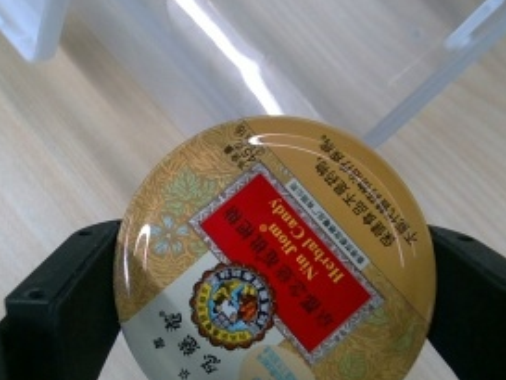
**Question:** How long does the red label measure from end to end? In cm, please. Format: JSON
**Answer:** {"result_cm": 3.4}

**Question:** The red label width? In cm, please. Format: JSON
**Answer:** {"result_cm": 1.4}

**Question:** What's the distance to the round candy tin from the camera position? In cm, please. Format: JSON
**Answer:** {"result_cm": 8.1}

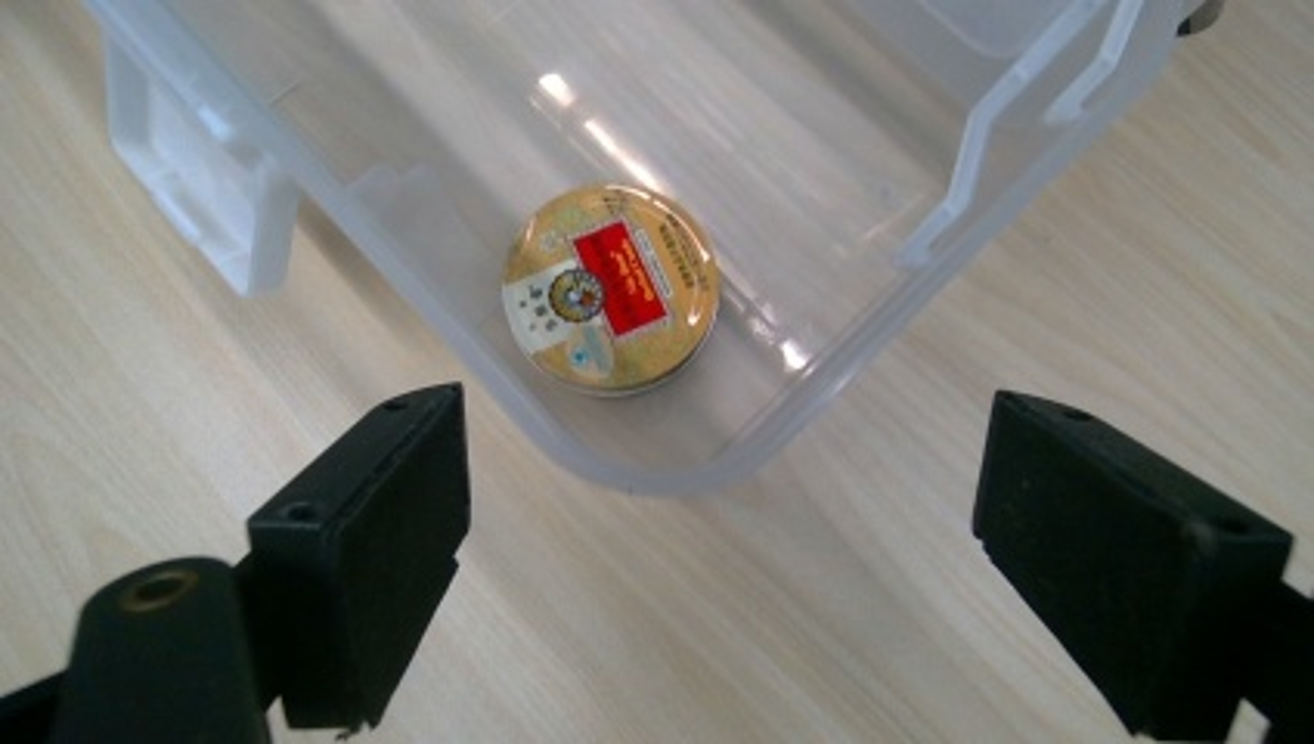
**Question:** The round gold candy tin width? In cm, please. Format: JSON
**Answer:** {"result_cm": 6.7}

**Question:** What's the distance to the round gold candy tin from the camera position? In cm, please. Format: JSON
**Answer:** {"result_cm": 21.1}

